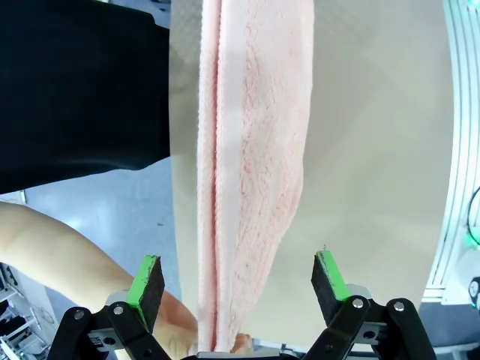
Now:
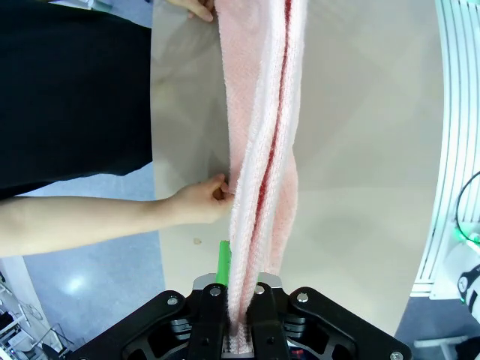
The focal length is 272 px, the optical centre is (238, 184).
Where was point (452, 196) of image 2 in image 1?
[464, 202]
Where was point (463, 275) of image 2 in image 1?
[474, 280]
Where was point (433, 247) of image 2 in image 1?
[444, 253]
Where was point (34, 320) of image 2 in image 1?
[45, 324]
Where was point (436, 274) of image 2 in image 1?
[447, 279]
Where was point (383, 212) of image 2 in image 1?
[396, 218]
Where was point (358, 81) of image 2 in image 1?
[371, 91]
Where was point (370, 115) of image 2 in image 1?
[383, 124]
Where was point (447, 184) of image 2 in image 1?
[458, 191]
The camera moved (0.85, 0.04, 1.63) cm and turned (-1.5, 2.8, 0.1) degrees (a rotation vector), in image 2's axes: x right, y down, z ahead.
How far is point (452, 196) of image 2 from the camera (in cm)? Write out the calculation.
Same point in image 1: (464, 202)
Lens distortion: too large to triangulate
Estimated depth: about 54.3 cm
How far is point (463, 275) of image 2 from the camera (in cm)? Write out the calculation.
Same point in image 1: (474, 280)
Lens distortion: too large to triangulate
Estimated depth: about 47.2 cm
